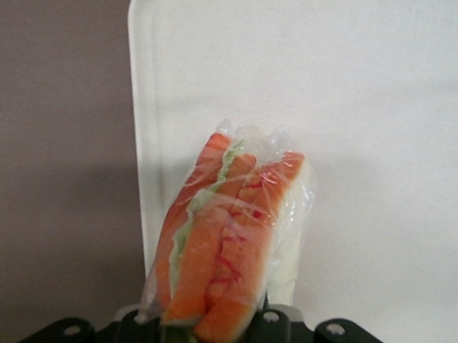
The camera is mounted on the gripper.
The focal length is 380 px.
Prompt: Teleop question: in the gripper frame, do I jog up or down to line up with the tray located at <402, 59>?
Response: Up.

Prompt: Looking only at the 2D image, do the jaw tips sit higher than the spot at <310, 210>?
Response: No.

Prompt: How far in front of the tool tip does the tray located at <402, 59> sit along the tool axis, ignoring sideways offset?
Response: 7.7 centimeters.

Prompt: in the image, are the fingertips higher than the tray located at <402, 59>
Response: No.

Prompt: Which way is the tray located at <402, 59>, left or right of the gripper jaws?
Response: Right.

